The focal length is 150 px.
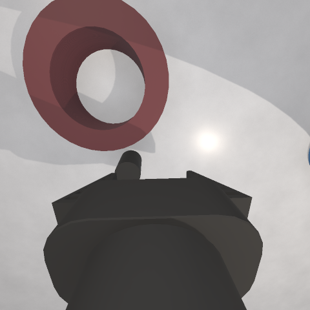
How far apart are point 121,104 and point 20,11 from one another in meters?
0.123

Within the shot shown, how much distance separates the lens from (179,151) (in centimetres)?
19.4

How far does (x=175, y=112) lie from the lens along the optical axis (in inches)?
6.99

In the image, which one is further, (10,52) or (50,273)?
(10,52)

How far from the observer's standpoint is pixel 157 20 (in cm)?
14.7

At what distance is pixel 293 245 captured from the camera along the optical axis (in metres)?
0.263

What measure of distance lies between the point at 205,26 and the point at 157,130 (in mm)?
115

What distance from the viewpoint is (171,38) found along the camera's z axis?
15.3cm

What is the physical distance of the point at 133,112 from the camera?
0.174 metres

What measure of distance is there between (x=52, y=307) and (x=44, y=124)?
35.4 cm

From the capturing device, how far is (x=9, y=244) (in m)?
0.227

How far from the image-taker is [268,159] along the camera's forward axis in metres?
0.205

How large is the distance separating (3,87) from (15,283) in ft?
1.062

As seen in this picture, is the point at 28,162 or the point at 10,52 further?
the point at 28,162

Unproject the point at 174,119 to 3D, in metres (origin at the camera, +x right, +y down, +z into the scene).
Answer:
(0.024, -0.044, 0.180)

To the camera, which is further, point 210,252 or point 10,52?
point 10,52

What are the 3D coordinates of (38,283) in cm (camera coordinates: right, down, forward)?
(-20.5, 22.6, 25.8)
